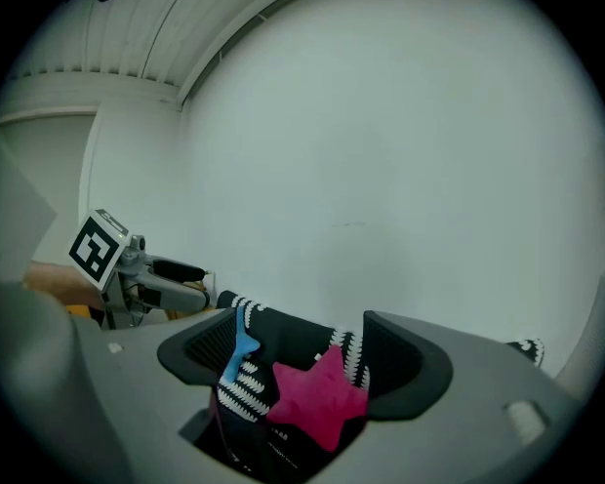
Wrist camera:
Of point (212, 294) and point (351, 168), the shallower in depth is point (351, 168).
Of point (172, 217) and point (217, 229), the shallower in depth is point (217, 229).
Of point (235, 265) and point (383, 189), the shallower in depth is point (383, 189).
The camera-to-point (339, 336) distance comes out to seventeen inches.
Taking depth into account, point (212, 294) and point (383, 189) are forty-seven inches apart.
